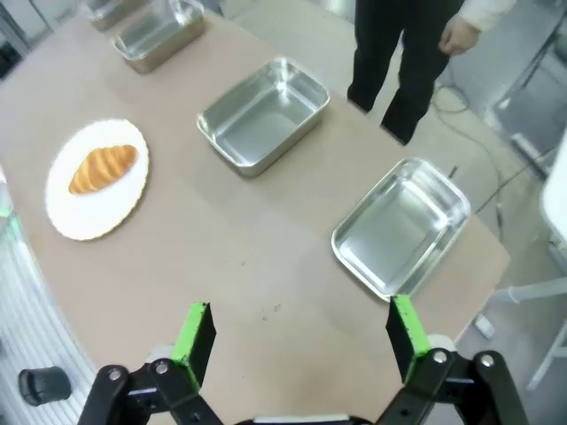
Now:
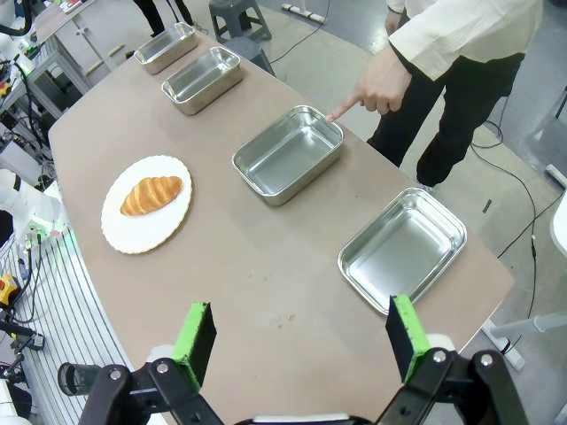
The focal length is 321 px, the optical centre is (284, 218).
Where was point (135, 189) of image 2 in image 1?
[83, 164]
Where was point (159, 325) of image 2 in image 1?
[123, 324]
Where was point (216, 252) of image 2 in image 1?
[182, 234]
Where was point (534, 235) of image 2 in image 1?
[500, 203]
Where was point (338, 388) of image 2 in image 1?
[336, 383]
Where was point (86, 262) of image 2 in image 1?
[35, 251]
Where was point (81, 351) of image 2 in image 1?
[38, 353]
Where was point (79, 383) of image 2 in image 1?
[41, 390]
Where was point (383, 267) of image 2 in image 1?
[377, 246]
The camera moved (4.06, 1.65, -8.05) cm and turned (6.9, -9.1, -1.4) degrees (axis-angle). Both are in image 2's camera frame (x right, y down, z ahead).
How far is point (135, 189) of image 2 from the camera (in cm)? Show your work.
In image 1: (83, 164)
Lens distortion: too large to triangulate
Depth by eye: about 57.6 cm
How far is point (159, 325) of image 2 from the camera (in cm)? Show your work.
In image 1: (123, 324)
Lens distortion: too large to triangulate
Depth by eye: about 50.6 cm
